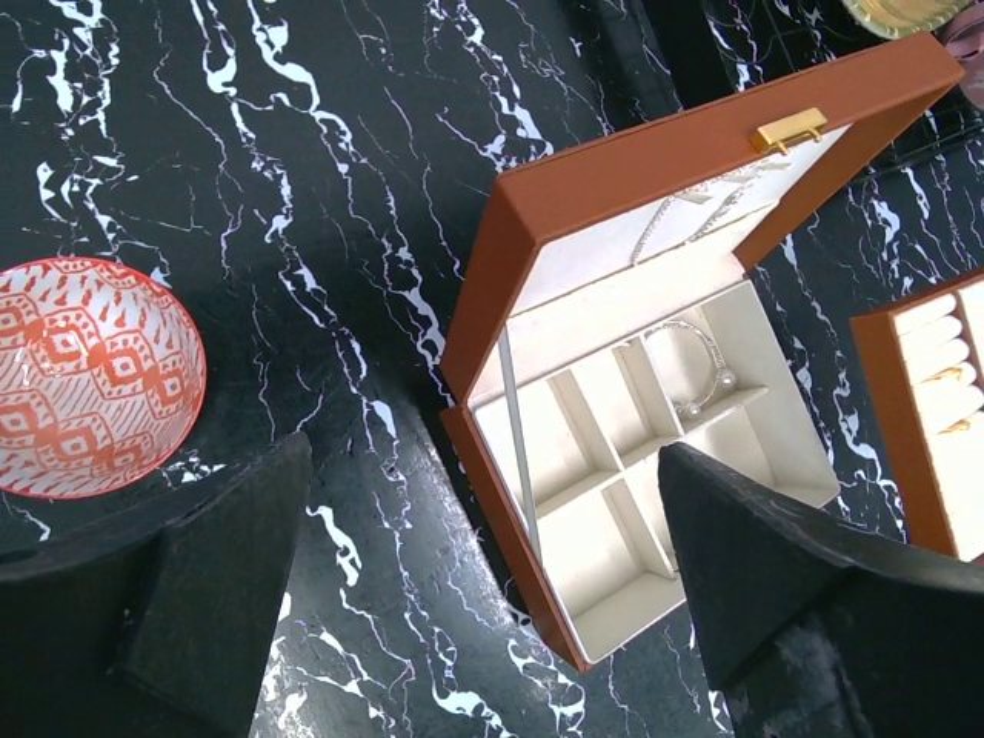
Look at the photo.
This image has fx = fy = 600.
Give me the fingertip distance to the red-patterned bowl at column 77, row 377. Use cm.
The gap between the jaw tips and the red-patterned bowl at column 77, row 377 is about 28.9 centimeters.

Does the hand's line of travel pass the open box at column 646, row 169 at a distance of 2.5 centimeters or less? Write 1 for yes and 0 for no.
0

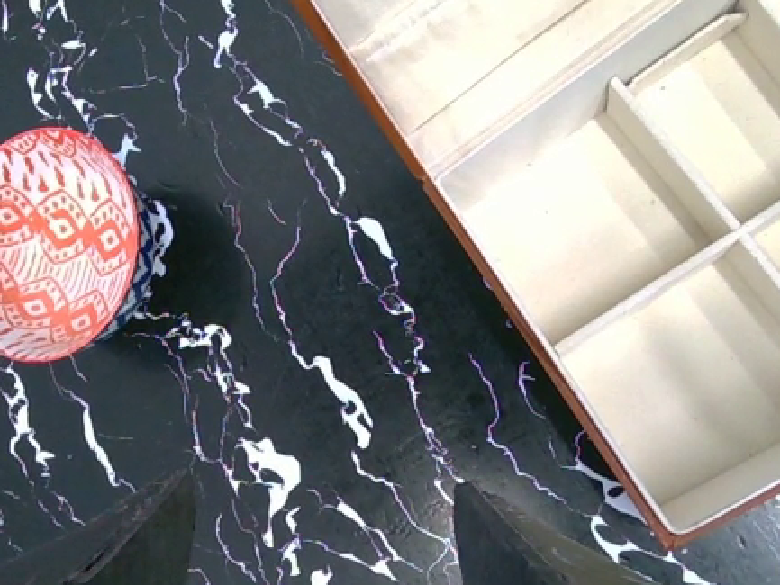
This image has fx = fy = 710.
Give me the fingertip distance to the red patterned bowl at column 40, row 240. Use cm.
The gap between the jaw tips and the red patterned bowl is about 30.8 centimeters.

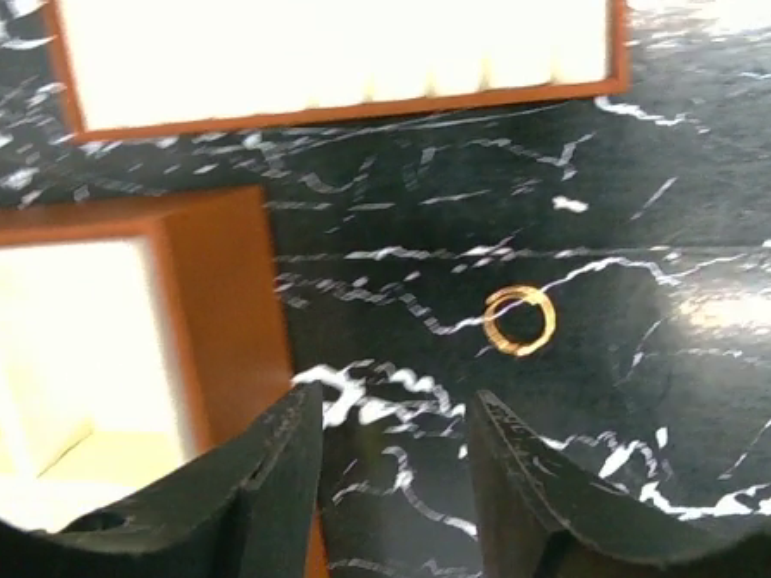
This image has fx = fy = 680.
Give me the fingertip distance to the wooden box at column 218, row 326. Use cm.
The gap between the jaw tips and the wooden box at column 218, row 326 is about 6.3 centimeters.

